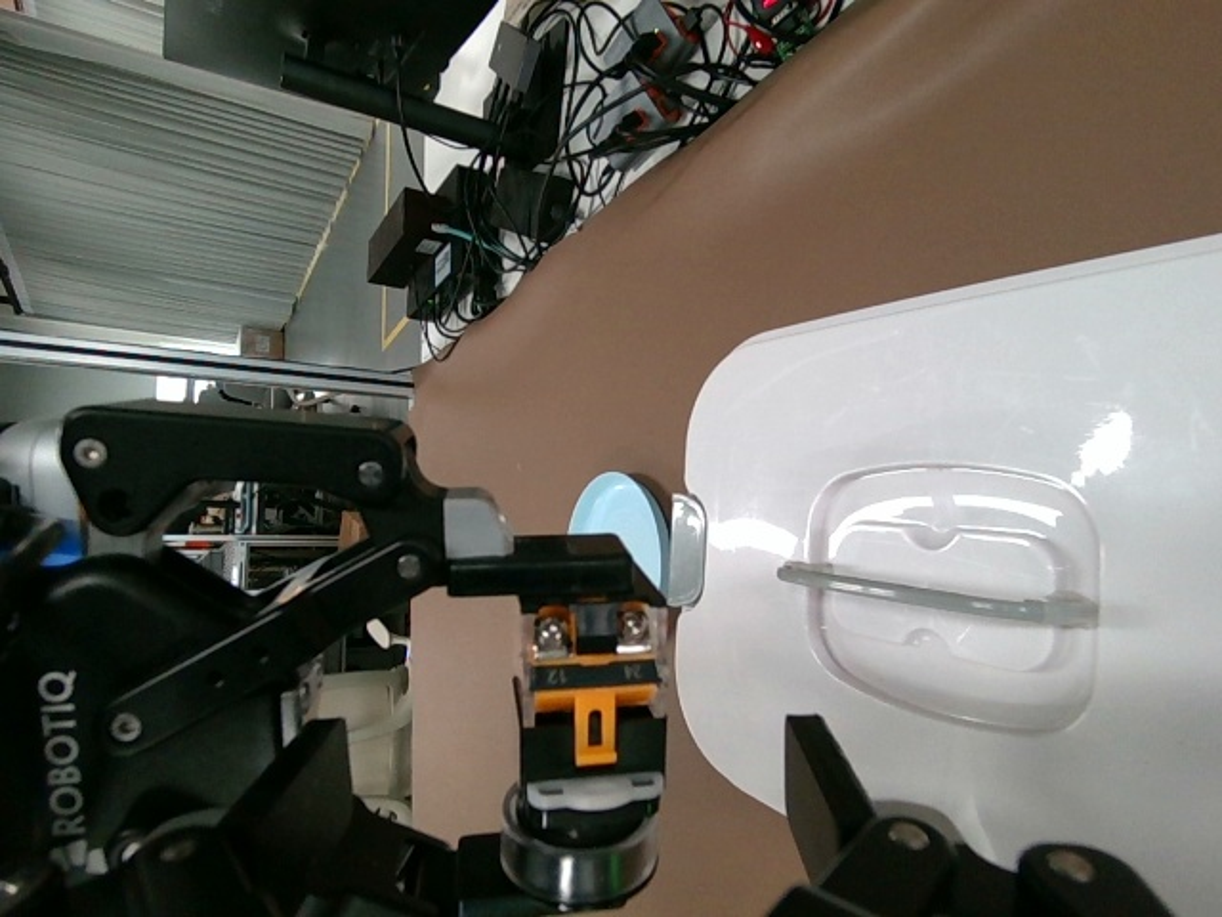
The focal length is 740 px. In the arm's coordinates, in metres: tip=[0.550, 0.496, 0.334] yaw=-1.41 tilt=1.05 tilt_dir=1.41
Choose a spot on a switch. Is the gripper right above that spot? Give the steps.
Switch: pixel (590, 715)
Spot straight below the gripper: (1026, 671)
Offset right in the picture ~ 0.011 m, ignoring height (the point only appears left of the landing spot because of the viewpoint)
Offset up in the picture ~ 0.005 m, ignoring height (the point only appears below the landing spot because of the viewpoint)
Picture right, in the arm's axes = (cos(yaw), sin(yaw)) = (cos(-1.41), sin(-1.41)) = (0.160, -0.987)
Picture up, in the arm's axes = (-sin(yaw), cos(yaw)) = (0.987, 0.160)
Move = offset right * picture right + offset up * picture up = 0.011 * (0.160, -0.987) + 0.005 * (0.987, 0.160) = (0.007, -0.010) m
Goal = tip + move = (0.550, 0.496) + (0.007, -0.010) = (0.557, 0.486) m
Distance to move = sqrt(0.007**2 + (-0.010)**2) = 0.012 m
Lined up (within 0.02 m)? 0.012 < 0.02, so yes
